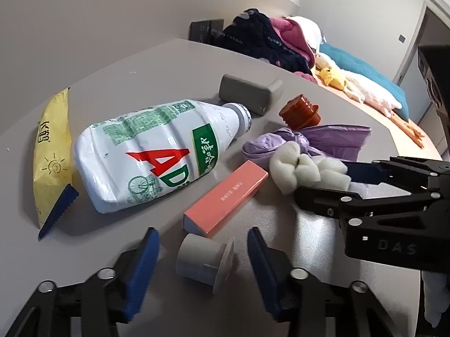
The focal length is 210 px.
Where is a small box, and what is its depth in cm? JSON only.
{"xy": [204, 218], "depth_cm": 11.9}
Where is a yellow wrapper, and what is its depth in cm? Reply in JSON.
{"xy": [53, 139], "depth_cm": 12.9}
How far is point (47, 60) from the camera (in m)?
0.175
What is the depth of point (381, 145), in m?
0.250
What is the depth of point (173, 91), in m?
0.236
